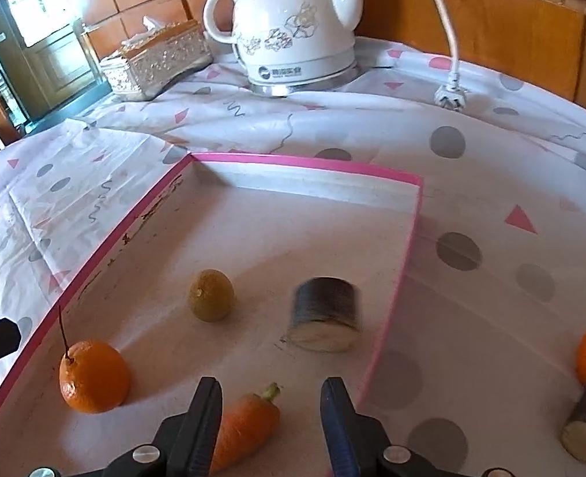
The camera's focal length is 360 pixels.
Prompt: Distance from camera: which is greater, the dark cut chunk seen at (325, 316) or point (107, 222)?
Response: Point (107, 222)

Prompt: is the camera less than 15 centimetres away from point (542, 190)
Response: No

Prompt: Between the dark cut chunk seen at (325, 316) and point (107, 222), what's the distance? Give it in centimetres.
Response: 23.5 centimetres

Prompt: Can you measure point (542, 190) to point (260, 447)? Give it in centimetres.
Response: 27.3 centimetres

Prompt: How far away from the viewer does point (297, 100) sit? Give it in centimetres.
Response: 39.2 centimetres

